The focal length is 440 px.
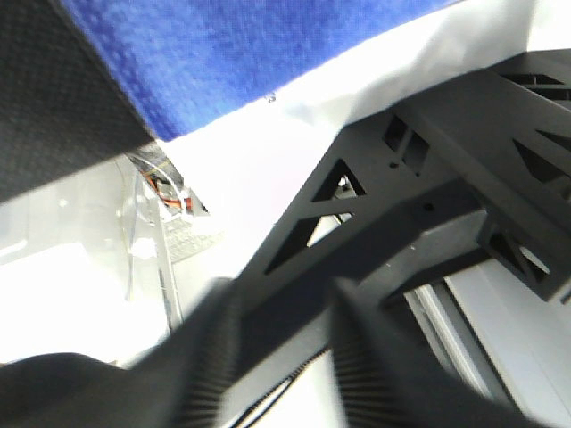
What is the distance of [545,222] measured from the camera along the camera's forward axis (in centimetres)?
24.1

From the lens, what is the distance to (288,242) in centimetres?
30.5

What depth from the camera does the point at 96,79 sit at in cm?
9.2

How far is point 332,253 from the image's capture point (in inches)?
11.13

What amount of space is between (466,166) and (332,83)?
124 mm

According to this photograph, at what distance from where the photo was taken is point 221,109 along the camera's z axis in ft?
0.321

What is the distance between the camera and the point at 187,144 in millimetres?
379

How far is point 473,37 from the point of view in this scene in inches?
14.04

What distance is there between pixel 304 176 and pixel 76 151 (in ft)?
1.145

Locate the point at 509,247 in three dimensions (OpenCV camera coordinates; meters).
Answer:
(0.140, 0.033, 0.275)

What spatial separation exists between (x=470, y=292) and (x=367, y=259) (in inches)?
4.56

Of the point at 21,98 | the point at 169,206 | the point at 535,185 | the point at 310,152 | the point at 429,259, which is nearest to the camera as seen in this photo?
the point at 21,98

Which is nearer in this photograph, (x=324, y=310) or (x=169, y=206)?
(x=324, y=310)

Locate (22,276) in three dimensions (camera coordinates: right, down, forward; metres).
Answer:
(-0.423, 0.134, 0.721)

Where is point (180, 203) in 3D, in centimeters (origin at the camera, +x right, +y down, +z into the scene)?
(-33.9, 3.0, 144.6)

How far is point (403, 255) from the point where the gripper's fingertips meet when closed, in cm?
18.8

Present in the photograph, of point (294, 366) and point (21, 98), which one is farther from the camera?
point (294, 366)

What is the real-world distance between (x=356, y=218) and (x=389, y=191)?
3.3 centimetres

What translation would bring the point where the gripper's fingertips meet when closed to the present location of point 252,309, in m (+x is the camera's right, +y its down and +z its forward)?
(-0.019, 0.037, 0.140)

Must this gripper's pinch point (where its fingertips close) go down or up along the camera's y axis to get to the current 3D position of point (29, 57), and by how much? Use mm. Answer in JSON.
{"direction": "up", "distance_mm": 57}

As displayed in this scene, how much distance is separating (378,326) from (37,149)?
0.085 metres

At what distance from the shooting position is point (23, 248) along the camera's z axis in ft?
2.423

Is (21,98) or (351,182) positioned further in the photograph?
(351,182)

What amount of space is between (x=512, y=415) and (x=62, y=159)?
10.4cm

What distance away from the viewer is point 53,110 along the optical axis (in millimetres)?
95

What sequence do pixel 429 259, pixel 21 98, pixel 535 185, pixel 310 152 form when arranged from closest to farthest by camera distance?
pixel 21 98
pixel 535 185
pixel 429 259
pixel 310 152

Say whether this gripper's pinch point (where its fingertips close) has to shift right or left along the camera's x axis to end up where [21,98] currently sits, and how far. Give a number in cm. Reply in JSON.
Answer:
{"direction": "left", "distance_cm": 5.3}
